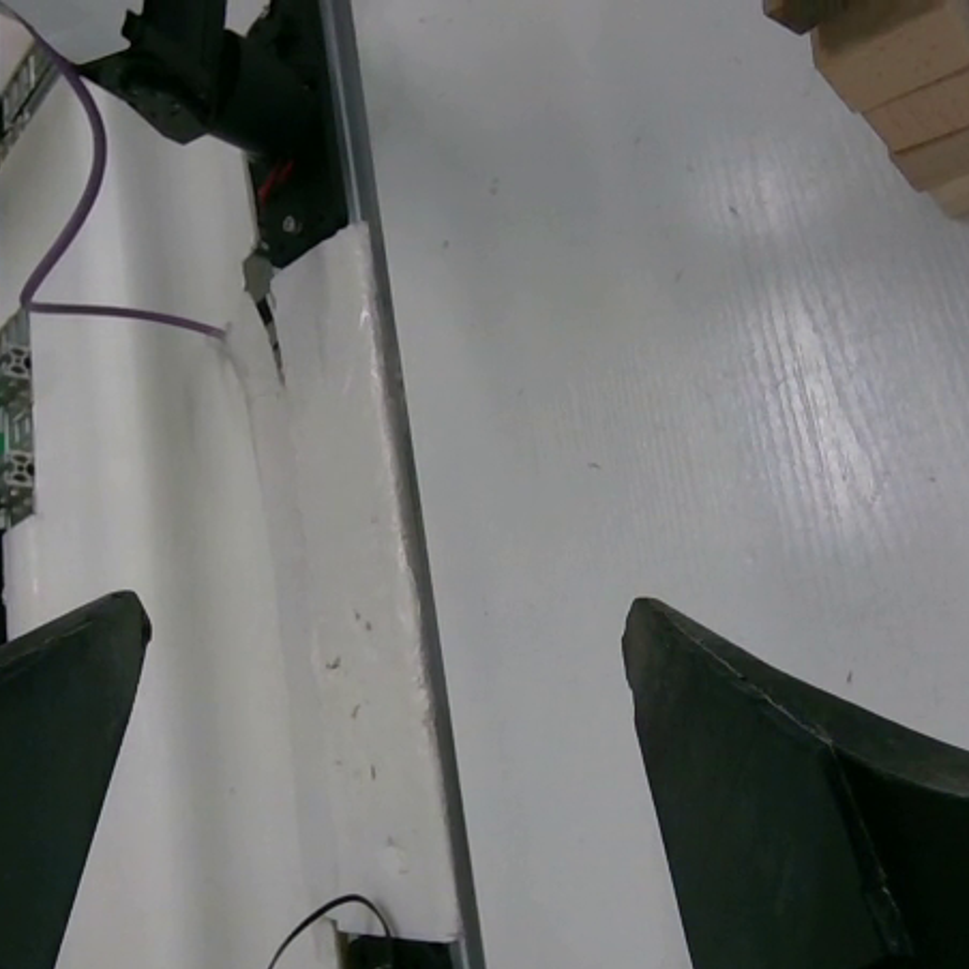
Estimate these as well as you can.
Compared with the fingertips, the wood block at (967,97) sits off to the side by 15.2 centimetres to the right.
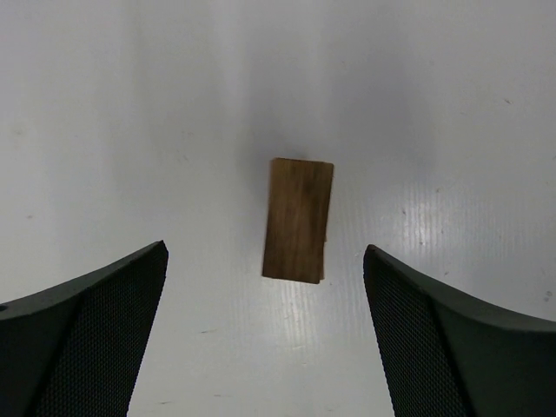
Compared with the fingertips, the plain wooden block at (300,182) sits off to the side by 1.8 centimetres to the right.
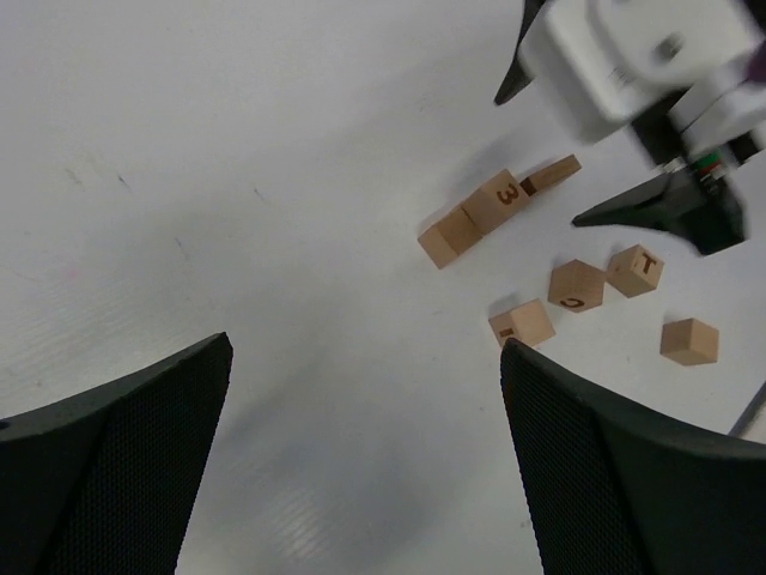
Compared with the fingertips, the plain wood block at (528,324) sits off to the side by 11.0 centimetres to the right.
